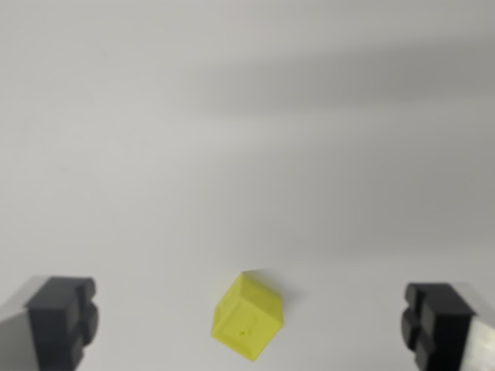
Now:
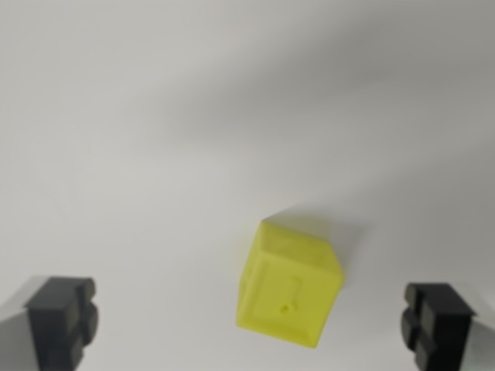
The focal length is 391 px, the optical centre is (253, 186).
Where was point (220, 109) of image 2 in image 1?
[236, 198]
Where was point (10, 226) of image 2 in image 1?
[76, 231]
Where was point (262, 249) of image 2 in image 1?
[240, 294]
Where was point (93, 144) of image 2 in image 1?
[150, 196]
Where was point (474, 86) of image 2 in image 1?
[390, 228]
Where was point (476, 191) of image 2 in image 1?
[377, 289]
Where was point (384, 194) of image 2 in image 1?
[321, 276]
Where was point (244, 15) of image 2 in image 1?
[268, 150]
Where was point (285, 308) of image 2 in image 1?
[243, 333]
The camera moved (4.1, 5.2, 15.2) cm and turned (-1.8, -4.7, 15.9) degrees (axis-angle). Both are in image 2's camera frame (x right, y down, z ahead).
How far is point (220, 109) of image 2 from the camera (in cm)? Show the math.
Match in image 1: (236, 198)
Lens distortion: small
With the camera's turn undone = (236, 198) rotated by (1.8, 4.7, -15.9) degrees = (270, 186)
Disparity in y = 186 − 109 = 77 px
Pixels from centre = 186 − 186 = 0 px
Depth = (focal length × move down − pixels from centre × move ahead) / disparity = (391 × 5.2 − 0 × 15.2) / 77 = (2033.2 − 0) / 77 = 2033.2 / 77 = 26.4 cm
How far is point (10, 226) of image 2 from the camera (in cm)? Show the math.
Match in image 1: (76, 231)
Lens distortion: small
With the camera's turn undone = (76, 231) rotated by (1.8, 4.7, -15.9) degrees = (130, 258)
Disparity in x = 130 − 10 = 120 px
Pixels from centre = 130 − 253 = -123 px
Depth = (focal length × move right − pixels from centre × move ahead) / disparity = (391 × 4.1 − (-123) × 15.2) / 120 = (1603.1 − (-1869.6)) / 120 = 3472.7 / 120 = 28.9 cm
